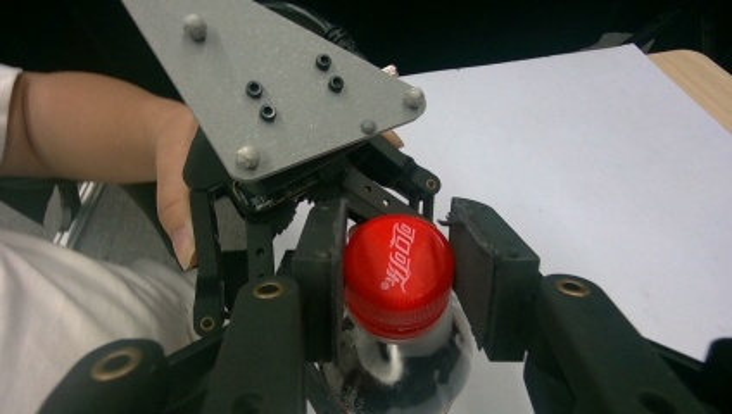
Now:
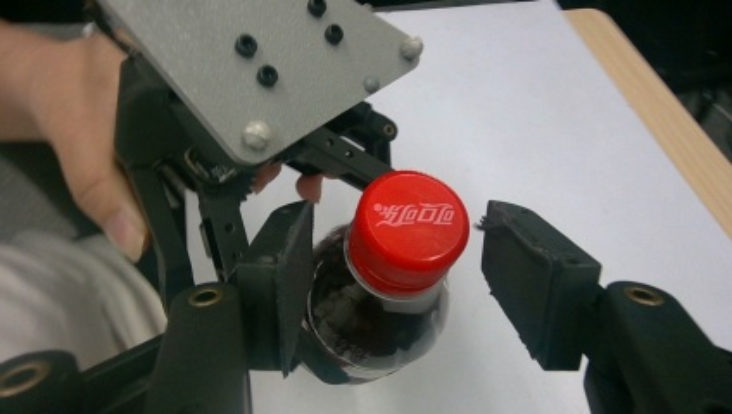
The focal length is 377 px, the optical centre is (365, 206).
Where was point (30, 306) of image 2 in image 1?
[133, 315]
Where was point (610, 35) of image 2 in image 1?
[712, 73]
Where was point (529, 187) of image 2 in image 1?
[613, 230]
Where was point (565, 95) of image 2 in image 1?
[655, 135]
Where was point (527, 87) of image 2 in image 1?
[608, 129]
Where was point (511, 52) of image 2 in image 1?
[589, 97]
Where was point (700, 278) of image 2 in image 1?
out of view
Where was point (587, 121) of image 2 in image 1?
[685, 161]
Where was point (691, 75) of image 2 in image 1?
out of view
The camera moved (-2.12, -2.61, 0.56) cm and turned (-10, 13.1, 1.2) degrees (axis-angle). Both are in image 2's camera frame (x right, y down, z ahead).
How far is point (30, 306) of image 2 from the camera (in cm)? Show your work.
Match in image 1: (133, 315)
Lens distortion: small
Without the rotation = (133, 315) rotated by (10, -13.1, -1.2) degrees = (8, 266)
Parallax in y = 266 - 306 = -40 px
Pixels from centre = 266 - 206 = 60 px
Depth = (focal length · move down - pixels from centre · move ahead) / parallax = (377 · (-2.61) - 60 · 0.56) / (-40) = (-983.97 - 33.6) / (-40) = -1017.57 / (-40) = 25.4 cm
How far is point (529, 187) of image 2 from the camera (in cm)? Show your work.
Match in image 1: (613, 230)
Lens distortion: small
Without the rotation = (613, 230) rotated by (10, -13.1, -1.2) degrees = (504, 161)
Parallax in y = 161 - 187 = -26 px
Pixels from centre = 161 - 206 = -45 px
Depth = (focal length · move down - pixels from centre · move ahead) / parallax = (377 · (-2.61) - (-45) · 0.56) / (-26) = (-983.97 - (-25.2)) / (-26) = -958.77 / (-26) = 36.9 cm
